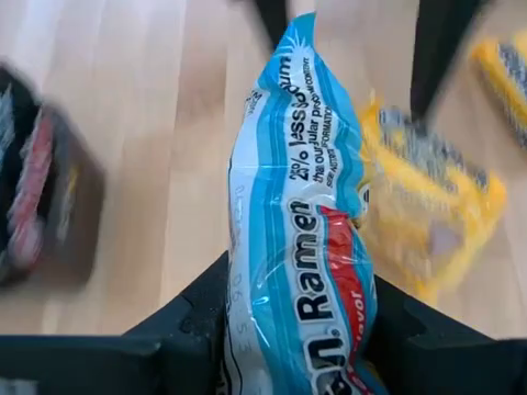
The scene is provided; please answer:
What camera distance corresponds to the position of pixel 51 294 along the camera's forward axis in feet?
0.925

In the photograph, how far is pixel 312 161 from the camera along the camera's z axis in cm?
7.9

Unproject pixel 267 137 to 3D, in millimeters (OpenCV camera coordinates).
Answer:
(1, -14, 82)

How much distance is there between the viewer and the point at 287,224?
7.1 centimetres

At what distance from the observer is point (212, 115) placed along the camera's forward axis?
13.40 inches

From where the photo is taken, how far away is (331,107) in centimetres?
8.7

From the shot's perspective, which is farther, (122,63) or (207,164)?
(122,63)

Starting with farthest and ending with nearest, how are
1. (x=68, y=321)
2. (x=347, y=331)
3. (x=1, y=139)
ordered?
(x=68, y=321) → (x=1, y=139) → (x=347, y=331)

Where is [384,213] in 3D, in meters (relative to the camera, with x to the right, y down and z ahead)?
(0.090, 0.012, 0.268)

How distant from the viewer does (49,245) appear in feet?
0.723

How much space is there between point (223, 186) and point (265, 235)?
247 millimetres

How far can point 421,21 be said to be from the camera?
0.572 ft

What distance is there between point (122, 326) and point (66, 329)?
4.5cm

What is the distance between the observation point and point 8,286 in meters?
0.284

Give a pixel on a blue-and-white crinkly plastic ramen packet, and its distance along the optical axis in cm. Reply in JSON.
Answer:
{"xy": [304, 219], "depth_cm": 7.2}

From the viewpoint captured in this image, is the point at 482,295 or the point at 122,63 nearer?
the point at 482,295

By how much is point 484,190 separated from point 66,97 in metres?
0.388

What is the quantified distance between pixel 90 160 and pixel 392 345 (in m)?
0.284
